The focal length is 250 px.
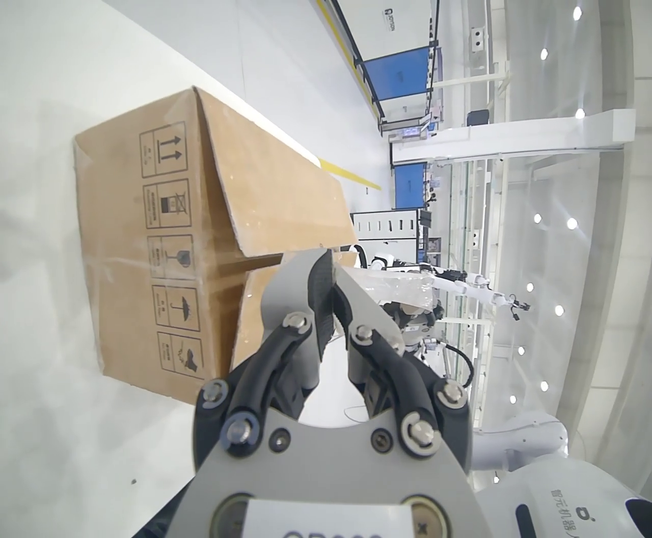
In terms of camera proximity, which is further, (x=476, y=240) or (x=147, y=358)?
(x=476, y=240)

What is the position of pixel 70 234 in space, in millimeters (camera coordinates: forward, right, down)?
(211, -244, -32)

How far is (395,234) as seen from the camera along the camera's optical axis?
302.7cm

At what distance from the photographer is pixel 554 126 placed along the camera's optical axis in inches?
188.52

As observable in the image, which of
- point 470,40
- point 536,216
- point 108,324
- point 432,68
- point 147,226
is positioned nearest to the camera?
point 147,226

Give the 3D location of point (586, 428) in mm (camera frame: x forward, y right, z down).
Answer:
(4986, 5896, 3718)

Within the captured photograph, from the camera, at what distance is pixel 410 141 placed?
19.832 ft

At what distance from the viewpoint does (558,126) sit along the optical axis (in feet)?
15.637

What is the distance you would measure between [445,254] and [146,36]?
7.982m

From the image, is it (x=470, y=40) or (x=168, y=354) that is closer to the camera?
(x=168, y=354)

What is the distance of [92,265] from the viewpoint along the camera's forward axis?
0.214m

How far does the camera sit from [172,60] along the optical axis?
0.950 feet

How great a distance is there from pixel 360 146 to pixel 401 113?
2.095 metres

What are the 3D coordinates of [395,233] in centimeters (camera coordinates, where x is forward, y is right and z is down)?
(302.6, 78.6, -44.8)

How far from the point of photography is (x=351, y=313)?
10.3 cm

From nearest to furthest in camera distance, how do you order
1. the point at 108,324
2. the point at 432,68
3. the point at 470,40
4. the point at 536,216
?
the point at 108,324 < the point at 432,68 < the point at 470,40 < the point at 536,216

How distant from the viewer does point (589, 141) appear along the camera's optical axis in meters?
4.571

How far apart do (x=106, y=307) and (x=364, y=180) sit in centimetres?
407.2

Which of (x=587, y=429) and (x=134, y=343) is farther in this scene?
(x=587, y=429)

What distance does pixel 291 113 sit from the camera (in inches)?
69.45

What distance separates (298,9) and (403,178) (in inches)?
206.85

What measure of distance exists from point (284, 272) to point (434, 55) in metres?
4.360

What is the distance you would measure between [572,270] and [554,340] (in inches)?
75.09
